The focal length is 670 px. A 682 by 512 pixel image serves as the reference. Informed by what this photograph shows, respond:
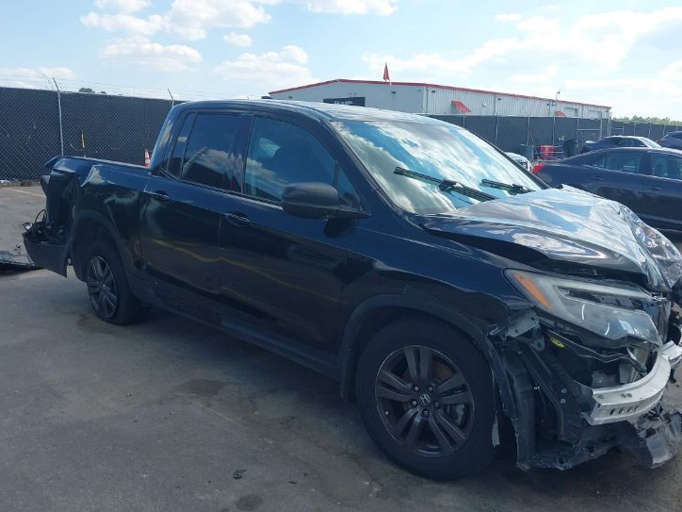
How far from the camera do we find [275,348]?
13.8 feet

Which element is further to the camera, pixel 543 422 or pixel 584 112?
pixel 584 112

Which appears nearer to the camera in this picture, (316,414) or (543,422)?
(543,422)

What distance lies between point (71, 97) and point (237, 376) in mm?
14708

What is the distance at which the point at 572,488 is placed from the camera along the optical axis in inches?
134

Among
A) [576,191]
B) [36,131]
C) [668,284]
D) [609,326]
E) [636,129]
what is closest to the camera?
[609,326]

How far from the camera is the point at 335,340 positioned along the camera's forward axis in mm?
3787

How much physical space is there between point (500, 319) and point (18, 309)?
5.02 meters

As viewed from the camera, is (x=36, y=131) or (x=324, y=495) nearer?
(x=324, y=495)

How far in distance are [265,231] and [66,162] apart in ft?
9.73

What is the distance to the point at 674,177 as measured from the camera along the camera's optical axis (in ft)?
35.6

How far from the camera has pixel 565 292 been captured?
305 cm

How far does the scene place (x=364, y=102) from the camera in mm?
36990

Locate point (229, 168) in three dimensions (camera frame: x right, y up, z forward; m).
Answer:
(-0.76, 0.60, 4.57)

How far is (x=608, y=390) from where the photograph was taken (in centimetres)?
296

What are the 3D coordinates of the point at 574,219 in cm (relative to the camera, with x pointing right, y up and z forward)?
(134, 21, 380)

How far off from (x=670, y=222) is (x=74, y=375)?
9589 millimetres

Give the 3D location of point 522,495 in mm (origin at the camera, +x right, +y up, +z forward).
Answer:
(918, -1211, 3341)

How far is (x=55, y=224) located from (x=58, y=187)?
1.24 ft

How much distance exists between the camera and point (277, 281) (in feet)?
13.3

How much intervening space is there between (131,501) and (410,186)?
7.23 feet

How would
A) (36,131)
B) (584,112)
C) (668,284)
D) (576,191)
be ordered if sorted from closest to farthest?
(668,284) < (576,191) < (36,131) < (584,112)

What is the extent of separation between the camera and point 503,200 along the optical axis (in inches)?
160
